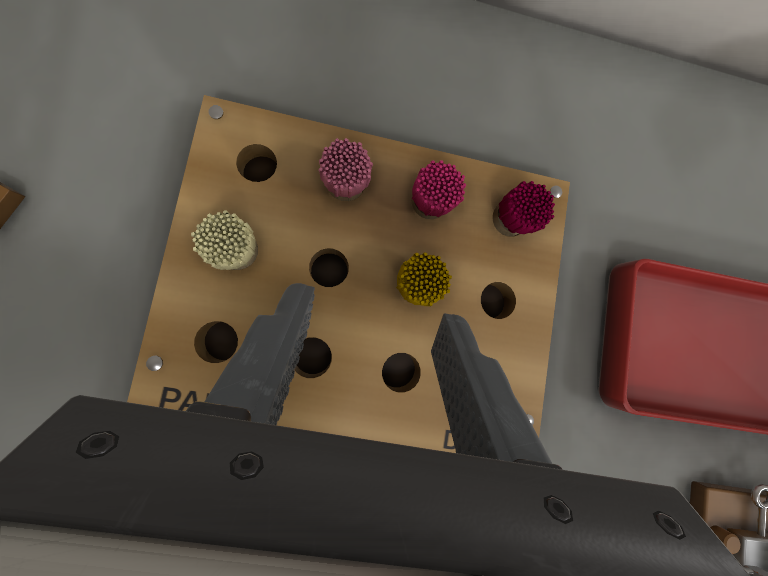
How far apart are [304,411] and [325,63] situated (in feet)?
0.738

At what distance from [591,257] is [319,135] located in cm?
20.3

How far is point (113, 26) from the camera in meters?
0.229

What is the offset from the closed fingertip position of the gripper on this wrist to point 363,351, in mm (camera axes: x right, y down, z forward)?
(-8, 23, 55)

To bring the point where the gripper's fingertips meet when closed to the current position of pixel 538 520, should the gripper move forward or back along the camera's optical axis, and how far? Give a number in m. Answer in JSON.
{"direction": "back", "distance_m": 0.095}

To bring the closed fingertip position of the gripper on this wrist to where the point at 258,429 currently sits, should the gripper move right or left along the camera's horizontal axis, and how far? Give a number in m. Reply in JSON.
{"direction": "left", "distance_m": 0.017}

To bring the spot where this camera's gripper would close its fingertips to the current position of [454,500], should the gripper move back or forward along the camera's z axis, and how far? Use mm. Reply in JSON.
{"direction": "back", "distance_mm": 95}

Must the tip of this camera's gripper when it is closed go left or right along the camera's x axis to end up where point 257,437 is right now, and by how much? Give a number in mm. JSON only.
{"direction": "left", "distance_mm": 17}

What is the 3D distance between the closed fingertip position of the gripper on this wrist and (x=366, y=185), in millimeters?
86

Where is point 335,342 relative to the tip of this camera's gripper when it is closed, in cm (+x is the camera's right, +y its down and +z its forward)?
(-2.4, 1.7, 5.4)

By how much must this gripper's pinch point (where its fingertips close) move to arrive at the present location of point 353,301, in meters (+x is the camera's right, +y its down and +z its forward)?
(-0.014, -0.006, 0.057)

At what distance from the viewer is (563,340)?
0.250 metres

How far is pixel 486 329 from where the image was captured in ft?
0.716

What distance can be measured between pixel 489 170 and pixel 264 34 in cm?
17.5

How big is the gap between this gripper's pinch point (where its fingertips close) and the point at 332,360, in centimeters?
6.5

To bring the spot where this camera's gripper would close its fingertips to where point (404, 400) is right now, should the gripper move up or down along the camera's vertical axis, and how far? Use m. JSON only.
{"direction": "down", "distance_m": 0.051}

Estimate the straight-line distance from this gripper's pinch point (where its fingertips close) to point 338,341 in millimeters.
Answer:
61

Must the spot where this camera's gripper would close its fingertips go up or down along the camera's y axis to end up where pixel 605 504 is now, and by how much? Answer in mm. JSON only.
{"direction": "down", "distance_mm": 24}

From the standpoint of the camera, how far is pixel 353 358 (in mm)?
206

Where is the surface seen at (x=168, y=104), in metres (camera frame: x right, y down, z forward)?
(-0.136, -0.116, 0.229)
